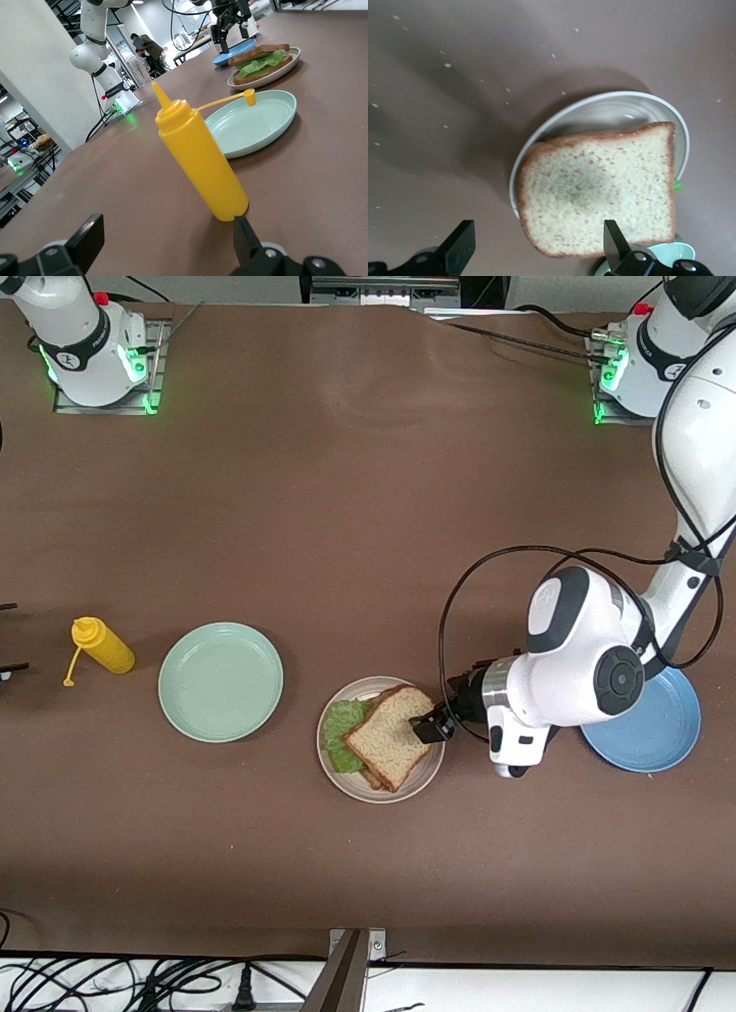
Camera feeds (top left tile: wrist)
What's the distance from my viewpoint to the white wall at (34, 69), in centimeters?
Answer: Approximately 116.8 cm.
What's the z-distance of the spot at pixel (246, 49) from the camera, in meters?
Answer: Approximately 0.887 m.
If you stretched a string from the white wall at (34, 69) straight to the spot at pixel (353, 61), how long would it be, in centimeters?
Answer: Approximately 136.4 cm.
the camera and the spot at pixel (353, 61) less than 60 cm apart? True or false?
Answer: True.
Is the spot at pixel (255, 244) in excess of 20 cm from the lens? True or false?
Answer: False.
